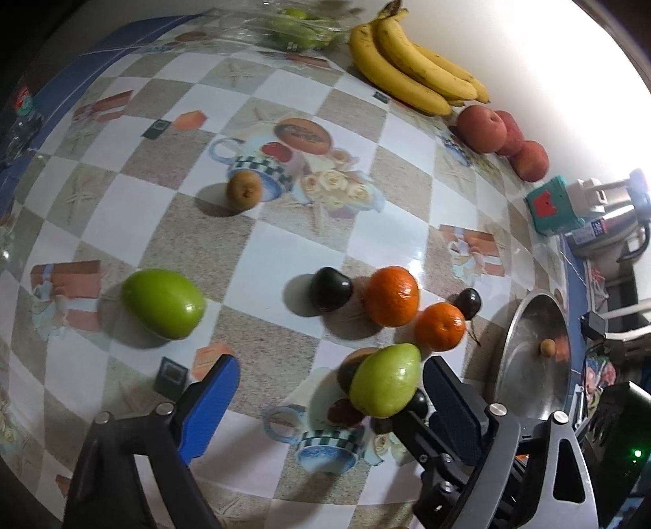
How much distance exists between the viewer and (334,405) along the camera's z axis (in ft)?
0.50

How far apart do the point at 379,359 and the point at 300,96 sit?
243 millimetres

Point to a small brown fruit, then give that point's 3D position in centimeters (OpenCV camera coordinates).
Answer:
(244, 189), at (-5.2, -6.0, 13.9)

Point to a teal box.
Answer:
[553, 205]

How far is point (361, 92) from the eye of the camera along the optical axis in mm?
219

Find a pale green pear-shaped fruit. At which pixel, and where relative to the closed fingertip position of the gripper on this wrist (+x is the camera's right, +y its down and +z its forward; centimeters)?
[387, 381], offset (3.3, 1.9, 0.1)

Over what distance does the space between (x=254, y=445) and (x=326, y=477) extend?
0.06 meters

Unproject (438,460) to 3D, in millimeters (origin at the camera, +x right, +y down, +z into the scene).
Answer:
(57, 91, 99)

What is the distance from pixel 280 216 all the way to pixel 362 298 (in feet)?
0.26

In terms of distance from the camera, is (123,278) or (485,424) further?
(123,278)

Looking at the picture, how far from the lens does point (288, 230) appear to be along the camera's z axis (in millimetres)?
166

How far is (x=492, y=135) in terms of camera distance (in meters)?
0.23

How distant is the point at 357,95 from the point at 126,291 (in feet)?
0.92

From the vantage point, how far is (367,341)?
0.17 m

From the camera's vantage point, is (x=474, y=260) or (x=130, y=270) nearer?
(x=130, y=270)

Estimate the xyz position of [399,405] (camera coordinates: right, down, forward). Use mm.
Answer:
(41, 70, 132)

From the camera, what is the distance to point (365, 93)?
221 mm

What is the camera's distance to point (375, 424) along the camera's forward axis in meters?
0.16

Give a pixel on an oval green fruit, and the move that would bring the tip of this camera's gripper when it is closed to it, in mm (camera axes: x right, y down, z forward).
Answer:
[163,303], offset (-82, -26, -27)

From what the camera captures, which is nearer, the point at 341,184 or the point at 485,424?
the point at 485,424

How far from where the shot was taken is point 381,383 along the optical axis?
0.431 ft
